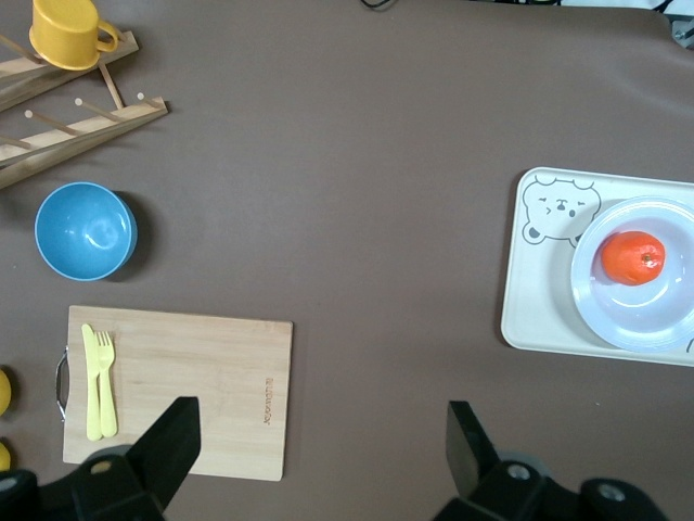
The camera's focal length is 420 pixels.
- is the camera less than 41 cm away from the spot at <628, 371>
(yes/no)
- no
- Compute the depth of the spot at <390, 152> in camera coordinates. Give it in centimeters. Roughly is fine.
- It's roughly 62 cm from the lens.
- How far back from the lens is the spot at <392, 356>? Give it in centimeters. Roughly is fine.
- Roughly 63 cm.
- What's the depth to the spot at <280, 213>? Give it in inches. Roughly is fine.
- It's 24 in away.
